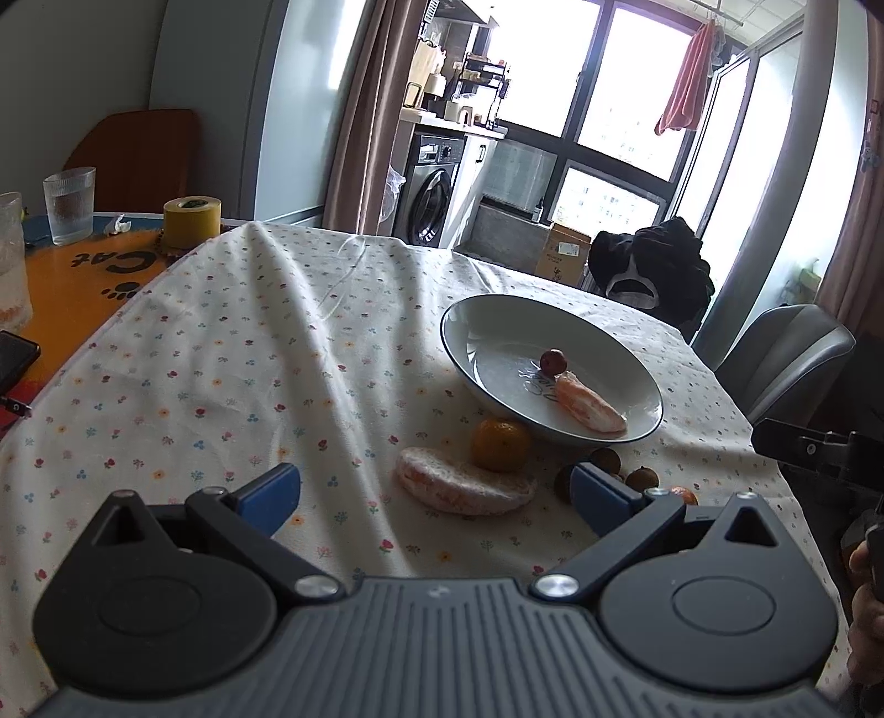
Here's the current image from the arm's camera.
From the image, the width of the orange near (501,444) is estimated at 37 mm.
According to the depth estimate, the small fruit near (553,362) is 358 mm from the camera.
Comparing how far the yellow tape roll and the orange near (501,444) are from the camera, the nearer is the orange.
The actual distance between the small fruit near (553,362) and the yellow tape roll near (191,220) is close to 440 mm.
